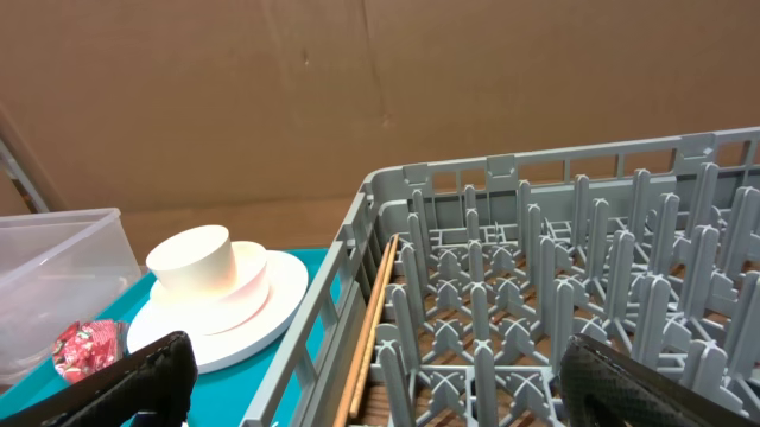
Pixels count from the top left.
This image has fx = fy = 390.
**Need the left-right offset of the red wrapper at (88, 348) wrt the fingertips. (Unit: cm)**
For the red wrapper at (88, 348): 28.5 centimeters to the left.

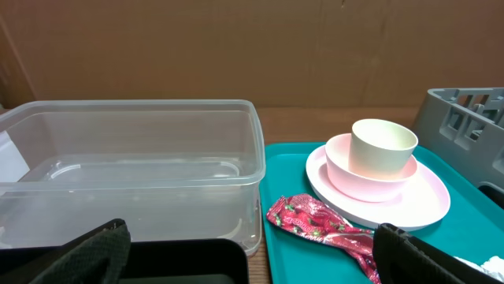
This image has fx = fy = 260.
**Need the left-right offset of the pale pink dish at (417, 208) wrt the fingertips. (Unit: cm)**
For the pale pink dish at (417, 208): 20.9 centimeters to the right.

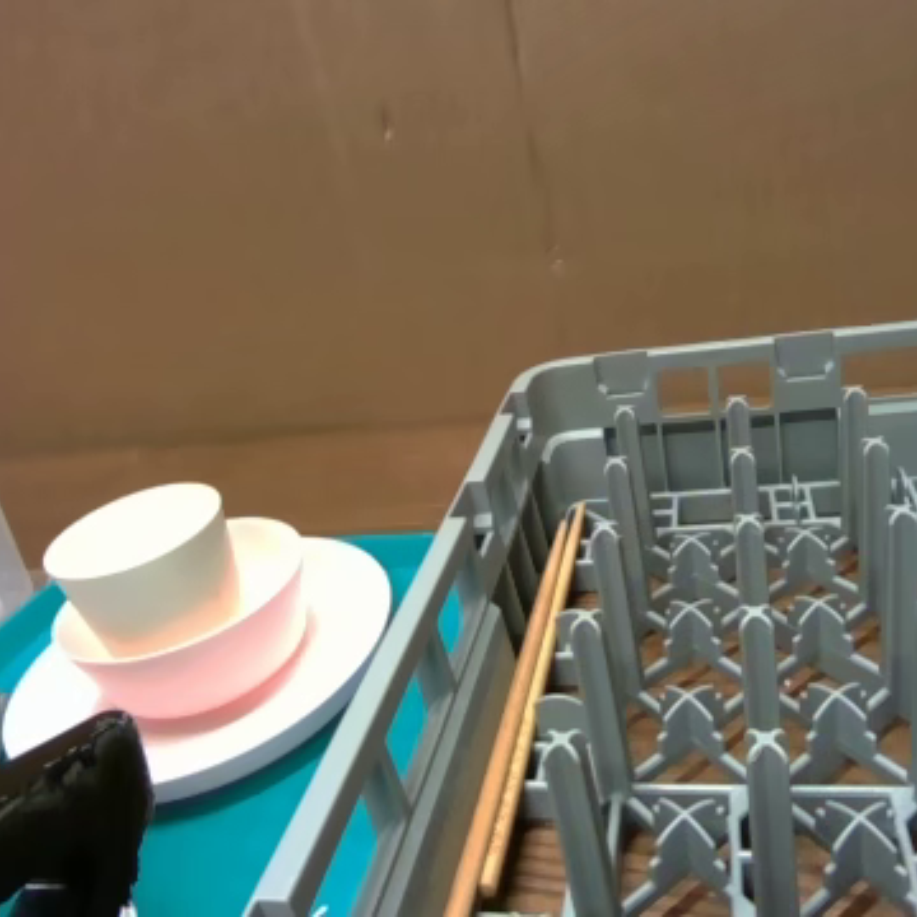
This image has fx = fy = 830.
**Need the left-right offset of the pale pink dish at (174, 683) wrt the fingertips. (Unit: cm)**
For the pale pink dish at (174, 683): 16.4 centimeters to the left.

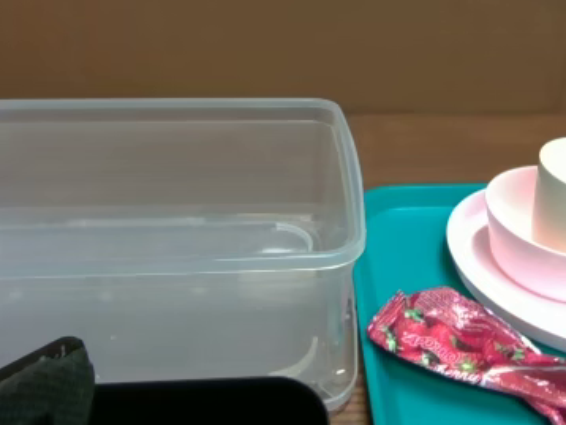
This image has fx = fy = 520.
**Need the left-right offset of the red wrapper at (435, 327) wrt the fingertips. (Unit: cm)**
For the red wrapper at (435, 327): 5.6 centimeters to the right.

